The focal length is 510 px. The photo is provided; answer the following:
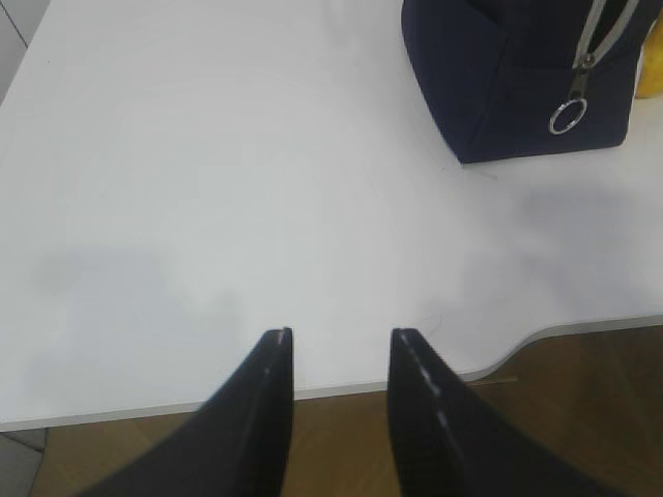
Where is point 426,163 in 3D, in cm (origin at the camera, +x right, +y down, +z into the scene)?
(6.6, -4.7, 35.3)

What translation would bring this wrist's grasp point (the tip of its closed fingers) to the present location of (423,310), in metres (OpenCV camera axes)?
(0.051, 0.011, 0.177)

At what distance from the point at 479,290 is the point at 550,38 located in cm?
14.2

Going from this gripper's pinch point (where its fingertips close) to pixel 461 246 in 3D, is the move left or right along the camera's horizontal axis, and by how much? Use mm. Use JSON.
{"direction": "right", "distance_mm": 78}

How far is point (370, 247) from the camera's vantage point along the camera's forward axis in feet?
1.049

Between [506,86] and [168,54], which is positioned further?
[168,54]

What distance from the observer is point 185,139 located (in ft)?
1.237

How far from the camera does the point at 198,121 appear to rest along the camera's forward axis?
386 mm

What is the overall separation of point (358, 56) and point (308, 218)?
160mm

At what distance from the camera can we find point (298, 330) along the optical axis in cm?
29.3

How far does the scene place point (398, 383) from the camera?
0.104m

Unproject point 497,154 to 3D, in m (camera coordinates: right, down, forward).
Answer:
(0.110, -0.051, 0.339)

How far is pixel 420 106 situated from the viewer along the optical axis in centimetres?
38.4

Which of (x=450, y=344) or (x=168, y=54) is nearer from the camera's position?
(x=450, y=344)

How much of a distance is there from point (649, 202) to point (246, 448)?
33.7cm

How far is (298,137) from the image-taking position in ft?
1.220

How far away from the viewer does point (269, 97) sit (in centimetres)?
39.4

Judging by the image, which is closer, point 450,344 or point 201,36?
point 450,344

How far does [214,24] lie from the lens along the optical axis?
17.34 inches

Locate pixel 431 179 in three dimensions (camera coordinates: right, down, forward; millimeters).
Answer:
(68, -35, 345)

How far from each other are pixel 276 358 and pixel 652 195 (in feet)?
1.048

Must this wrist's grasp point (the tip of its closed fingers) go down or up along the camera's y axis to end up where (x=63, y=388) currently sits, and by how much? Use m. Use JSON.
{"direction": "down", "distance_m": 0.052}

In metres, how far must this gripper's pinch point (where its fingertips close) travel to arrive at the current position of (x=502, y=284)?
0.207

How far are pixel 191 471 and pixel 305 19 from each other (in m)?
0.430

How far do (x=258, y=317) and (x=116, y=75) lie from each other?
9.80 inches
